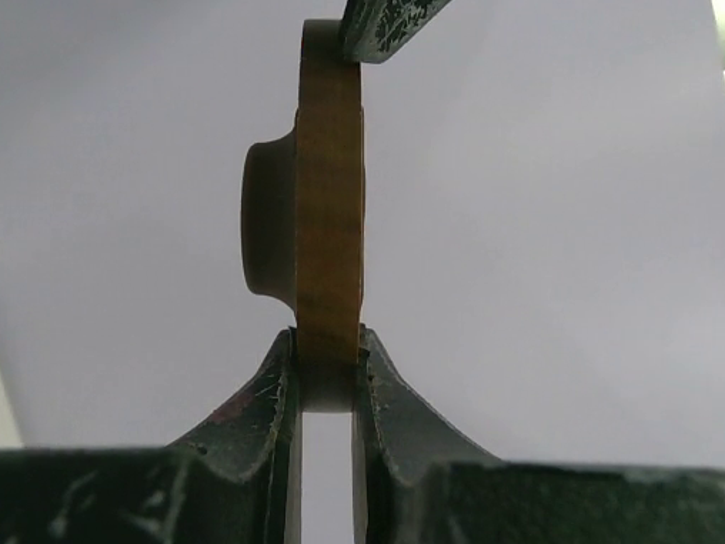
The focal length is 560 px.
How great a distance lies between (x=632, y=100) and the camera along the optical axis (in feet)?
2.125

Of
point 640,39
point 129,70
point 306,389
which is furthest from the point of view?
point 640,39

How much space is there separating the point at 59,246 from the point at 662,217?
2.276 feet

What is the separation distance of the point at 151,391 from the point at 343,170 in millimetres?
597

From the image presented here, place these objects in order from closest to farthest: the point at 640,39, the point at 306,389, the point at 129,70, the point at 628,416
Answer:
the point at 306,389 < the point at 129,70 < the point at 640,39 < the point at 628,416

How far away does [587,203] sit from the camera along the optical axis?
65.3 cm

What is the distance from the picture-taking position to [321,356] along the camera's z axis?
0.383ft

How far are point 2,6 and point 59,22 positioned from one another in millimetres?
60

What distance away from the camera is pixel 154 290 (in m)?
0.623

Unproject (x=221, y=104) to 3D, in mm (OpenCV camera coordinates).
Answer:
(-158, -187, 619)

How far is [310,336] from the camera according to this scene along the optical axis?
0.115 metres

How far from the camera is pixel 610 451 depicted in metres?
0.686

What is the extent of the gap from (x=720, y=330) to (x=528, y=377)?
0.813 feet

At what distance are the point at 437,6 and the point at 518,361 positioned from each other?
23.37 inches

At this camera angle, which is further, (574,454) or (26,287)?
(574,454)

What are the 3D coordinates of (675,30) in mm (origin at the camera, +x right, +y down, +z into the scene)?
(362, -279, 646)

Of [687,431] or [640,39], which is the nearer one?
[640,39]

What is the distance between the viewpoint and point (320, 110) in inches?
4.24

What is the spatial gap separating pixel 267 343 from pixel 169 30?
366 millimetres

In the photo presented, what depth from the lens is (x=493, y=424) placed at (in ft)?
2.178

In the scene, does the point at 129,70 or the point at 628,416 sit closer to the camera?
the point at 129,70

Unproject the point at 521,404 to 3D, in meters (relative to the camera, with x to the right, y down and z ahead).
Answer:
(0.187, 0.157, 0.666)

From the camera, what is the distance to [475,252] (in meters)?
0.642
